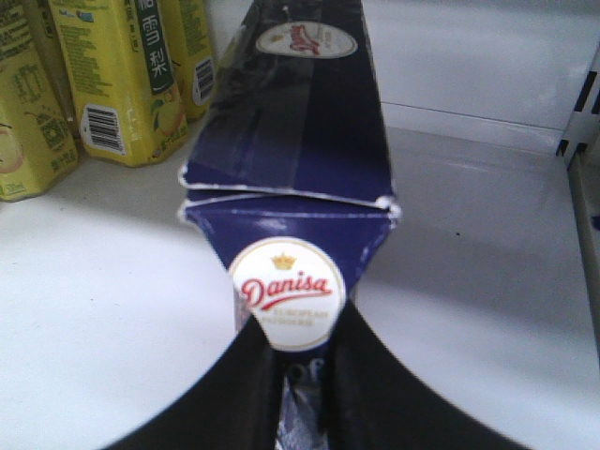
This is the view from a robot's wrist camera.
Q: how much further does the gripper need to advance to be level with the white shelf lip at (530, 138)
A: approximately 22.7 cm
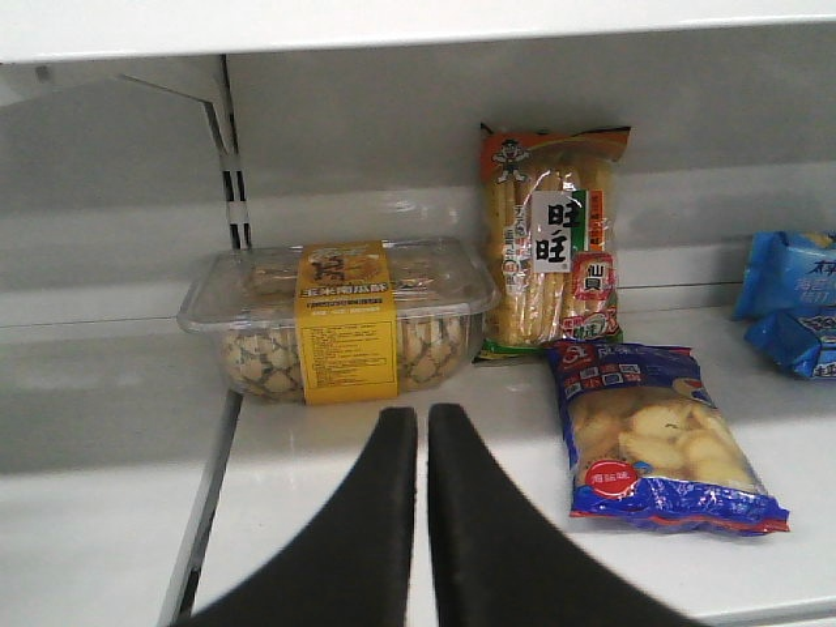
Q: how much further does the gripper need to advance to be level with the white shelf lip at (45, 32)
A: approximately 10.9 cm
